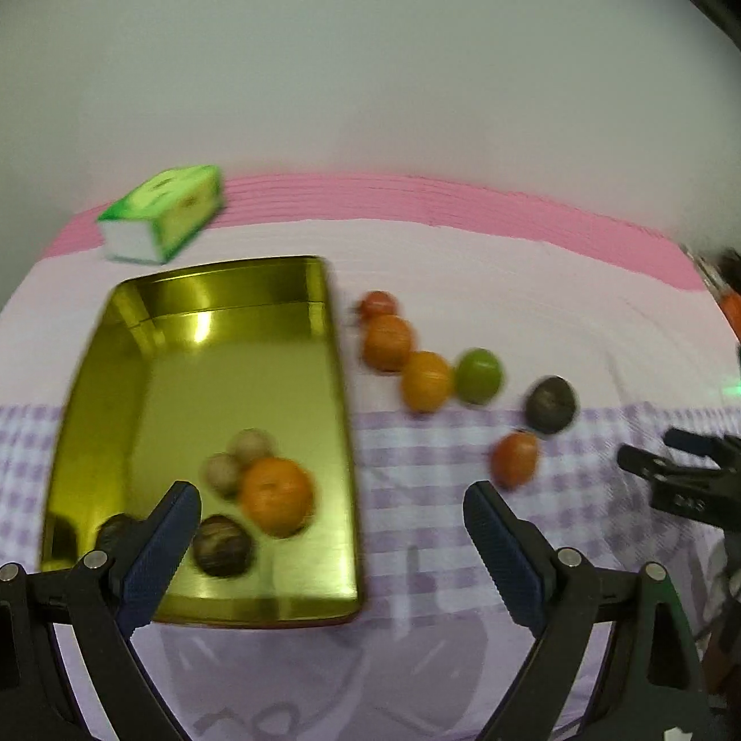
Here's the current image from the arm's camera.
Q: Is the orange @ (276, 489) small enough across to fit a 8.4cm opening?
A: Yes
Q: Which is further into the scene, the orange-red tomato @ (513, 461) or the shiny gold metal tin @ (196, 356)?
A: shiny gold metal tin
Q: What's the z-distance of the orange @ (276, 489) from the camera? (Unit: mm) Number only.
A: 169
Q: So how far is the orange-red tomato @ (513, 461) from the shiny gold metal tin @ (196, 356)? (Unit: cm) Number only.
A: 23.0
